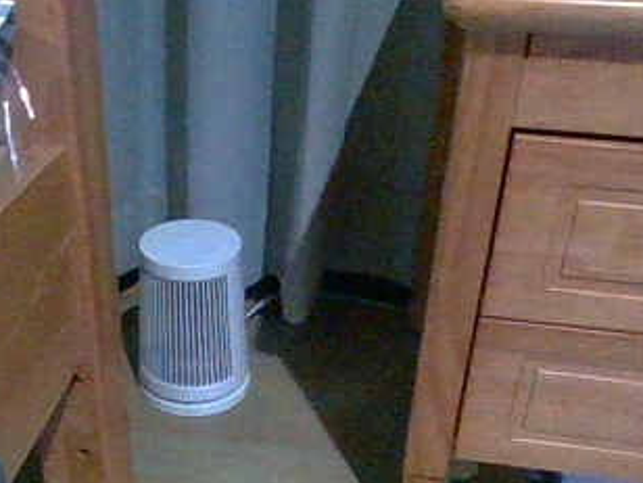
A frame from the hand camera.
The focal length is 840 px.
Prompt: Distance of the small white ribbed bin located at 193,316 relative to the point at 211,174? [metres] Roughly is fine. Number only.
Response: 0.16

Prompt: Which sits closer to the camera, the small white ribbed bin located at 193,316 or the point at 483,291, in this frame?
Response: point at 483,291

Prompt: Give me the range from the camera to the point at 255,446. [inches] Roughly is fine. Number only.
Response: 34

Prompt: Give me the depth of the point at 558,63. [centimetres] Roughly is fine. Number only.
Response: 54

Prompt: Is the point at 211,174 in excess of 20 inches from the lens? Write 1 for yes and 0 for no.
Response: 1

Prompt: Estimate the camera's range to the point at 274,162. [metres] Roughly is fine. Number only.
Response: 0.95

